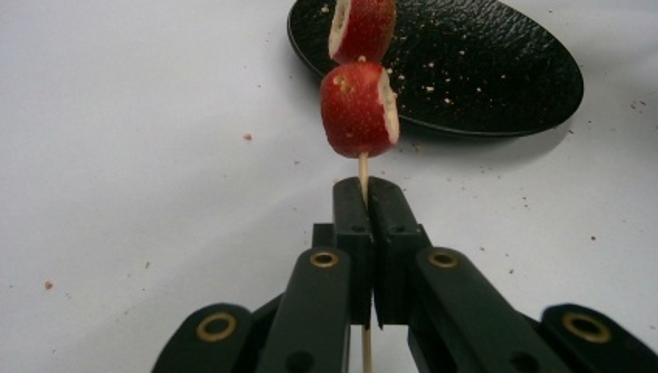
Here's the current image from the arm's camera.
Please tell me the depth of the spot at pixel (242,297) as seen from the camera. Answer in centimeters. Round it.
13 centimeters
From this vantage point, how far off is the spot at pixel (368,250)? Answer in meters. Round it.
0.08 meters
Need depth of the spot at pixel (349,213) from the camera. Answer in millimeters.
86 millimeters
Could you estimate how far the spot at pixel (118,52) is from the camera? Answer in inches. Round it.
9 inches
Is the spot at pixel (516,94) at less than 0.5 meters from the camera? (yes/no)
Yes
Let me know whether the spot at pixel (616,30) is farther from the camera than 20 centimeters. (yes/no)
Yes
